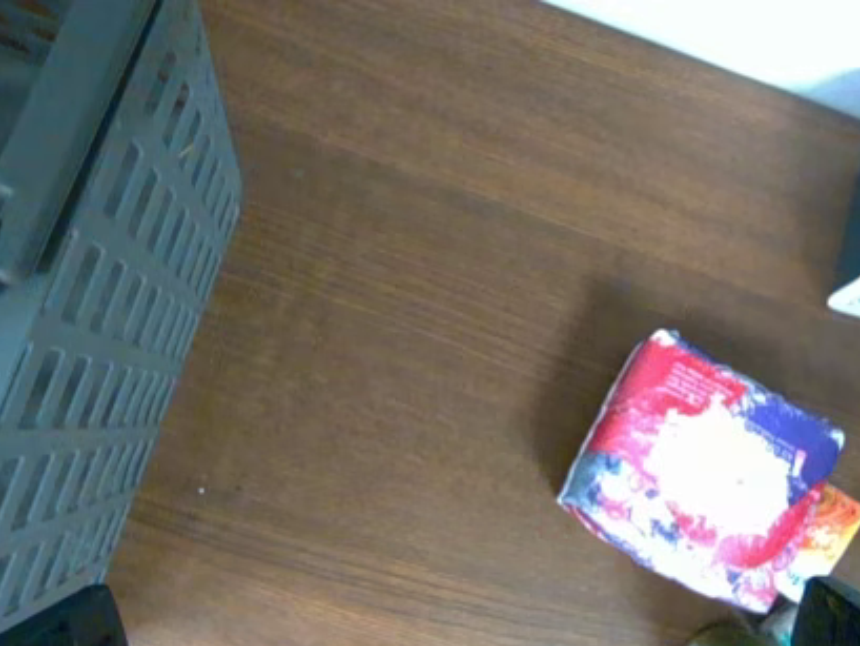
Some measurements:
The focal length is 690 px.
> What direction, left or right, puts the gripper in line with the grey basket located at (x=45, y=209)?
left
> up or down in the cam view to aim at the grey basket
up
> From the tips of the fingers, how far forward along the approach axis is the grey basket (cm)? Digits only.
9.8
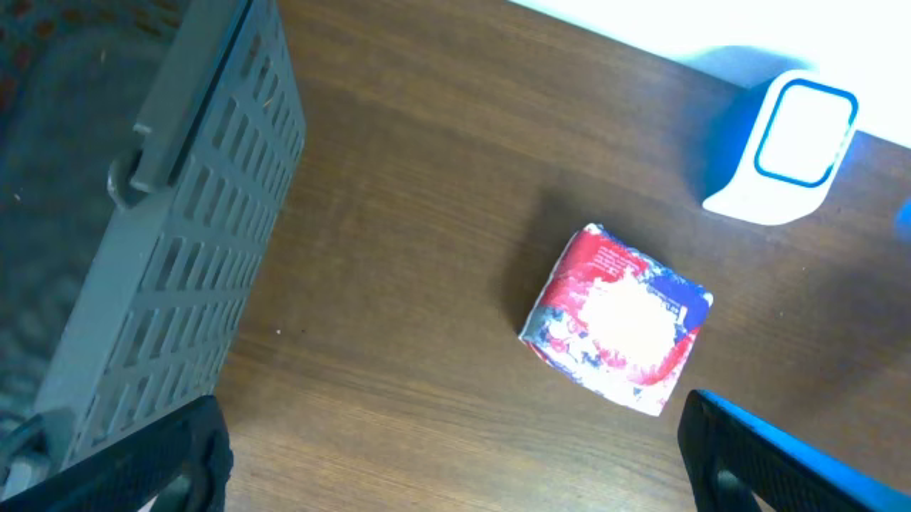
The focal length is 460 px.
> What direction, left or right, puts the gripper in line with the grey slatted basket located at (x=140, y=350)?
left
> From the tips of the fingers, how far forward along the approach axis is the grey slatted basket (cm)? Digits only.
9.8
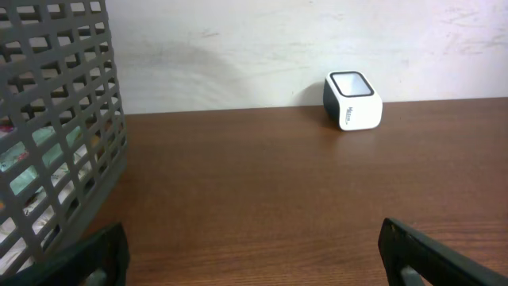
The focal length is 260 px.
> What direction, left or right, puts the gripper in line with the grey basket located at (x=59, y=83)?
left
> From the tips of the fingers, how far forward along the approach axis is the grey basket (cm)? Digits only.
16.1
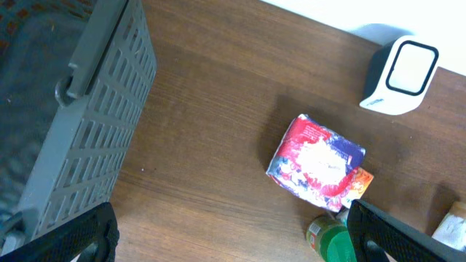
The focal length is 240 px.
> What direction, left or right, puts the gripper in line with the grey basket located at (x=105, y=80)?
left
> From the tips of the fingers, how far forward along the approach axis is the grey basket (cm)? Digits only.
13.6
